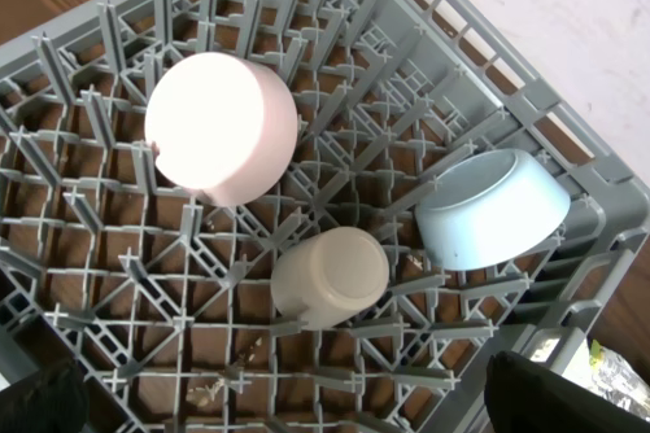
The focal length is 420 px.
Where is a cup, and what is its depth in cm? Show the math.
Position in the image: (330, 276)
Edge pixels: (309, 238), (348, 317)
Size in pixels = √((348 − 309)² + (317 − 238)²) = 88 px
Real size ≈ 5.9 cm
Depth = focal length × real size ÷ size in pixels = 420 × 5.9 ÷ 88 = 28.2 cm
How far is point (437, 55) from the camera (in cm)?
42.4
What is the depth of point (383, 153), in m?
0.429
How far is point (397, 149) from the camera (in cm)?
44.4
